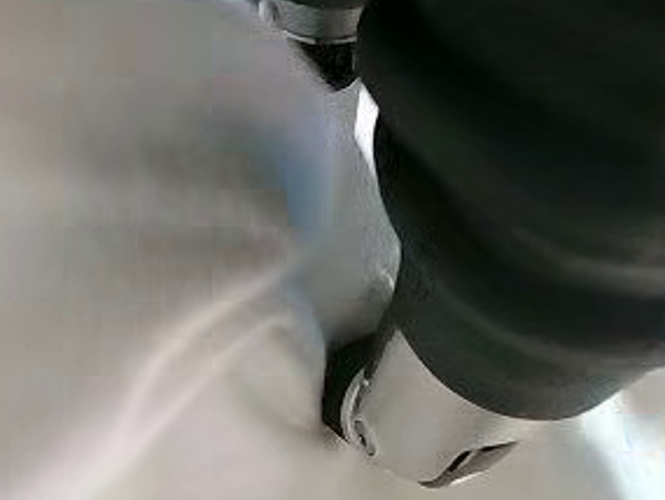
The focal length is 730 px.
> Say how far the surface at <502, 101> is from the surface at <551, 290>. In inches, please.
0.7 in
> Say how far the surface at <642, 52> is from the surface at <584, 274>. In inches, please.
0.8 in
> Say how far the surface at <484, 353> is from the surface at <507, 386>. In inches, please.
0.2 in
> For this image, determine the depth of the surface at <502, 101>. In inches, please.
The camera is 2.8 in from the surface at <502, 101>.
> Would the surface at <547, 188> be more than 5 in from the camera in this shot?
no
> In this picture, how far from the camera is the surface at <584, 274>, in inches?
The surface at <584, 274> sits about 2.8 in away.
